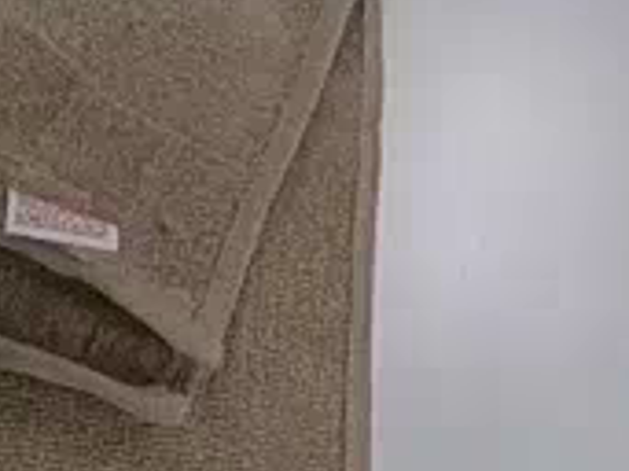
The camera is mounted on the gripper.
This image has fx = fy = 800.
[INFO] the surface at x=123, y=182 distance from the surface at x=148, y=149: 0.5 inches
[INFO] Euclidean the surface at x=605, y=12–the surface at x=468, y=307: 6.9 inches
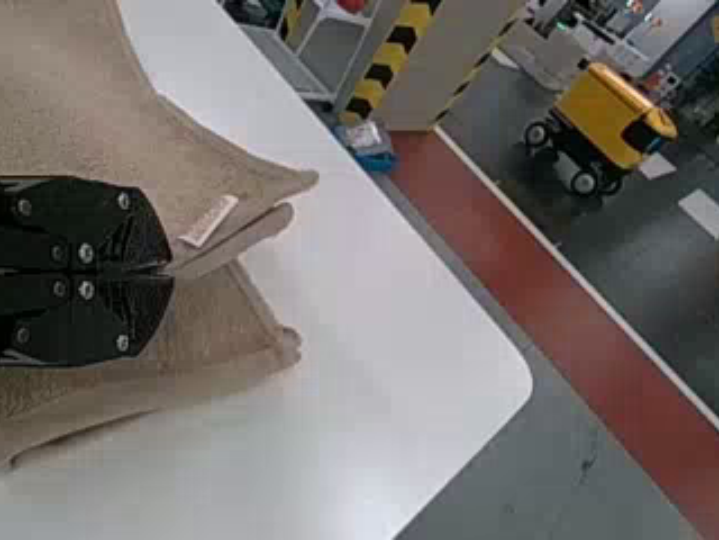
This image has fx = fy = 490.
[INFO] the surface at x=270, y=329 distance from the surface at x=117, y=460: 4.3 inches
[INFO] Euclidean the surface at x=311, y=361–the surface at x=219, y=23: 17.4 inches
